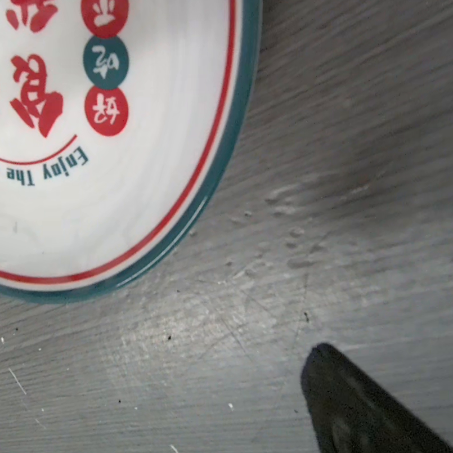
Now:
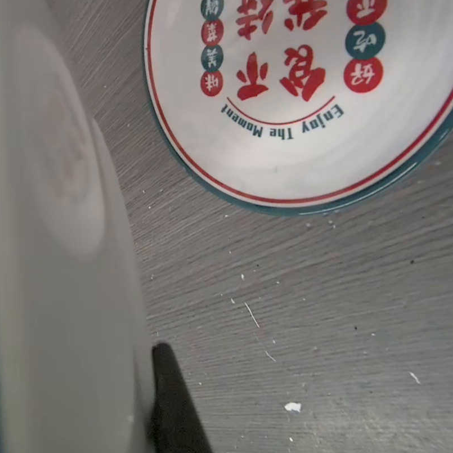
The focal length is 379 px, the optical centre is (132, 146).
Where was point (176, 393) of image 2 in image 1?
on the gripper
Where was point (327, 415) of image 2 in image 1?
out of view
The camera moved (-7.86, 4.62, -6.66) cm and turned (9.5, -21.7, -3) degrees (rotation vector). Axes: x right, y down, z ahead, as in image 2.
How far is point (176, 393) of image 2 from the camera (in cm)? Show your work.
Same point in image 1: it moves with the camera, so can't triangulate
Depth ≈ 7.5 cm
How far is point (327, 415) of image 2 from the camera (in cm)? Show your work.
Same point in image 1: out of view, so can't triangulate
Depth ≈ 23.6 cm
